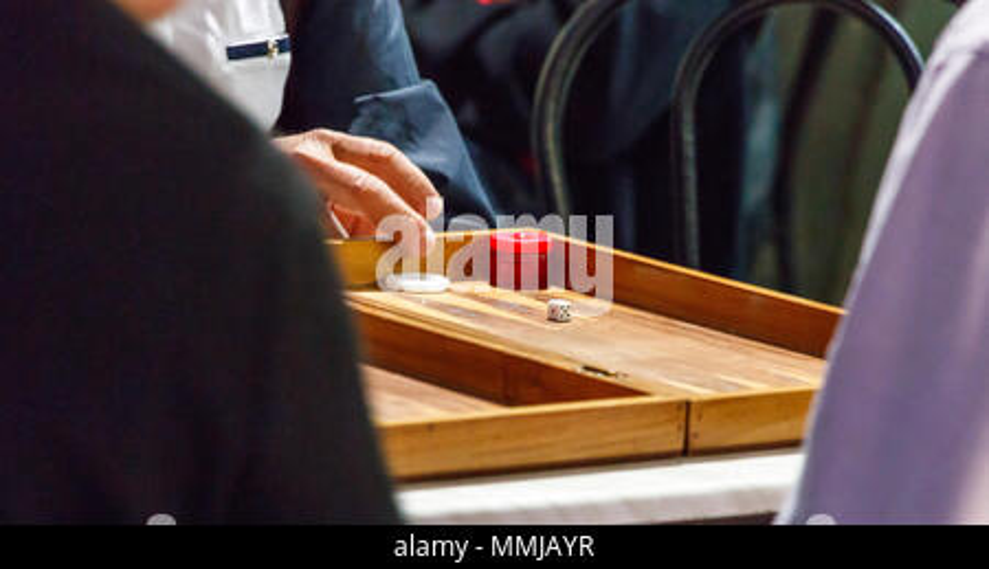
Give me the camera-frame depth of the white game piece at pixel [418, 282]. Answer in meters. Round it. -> 1.7
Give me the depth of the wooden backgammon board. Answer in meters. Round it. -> 1.6
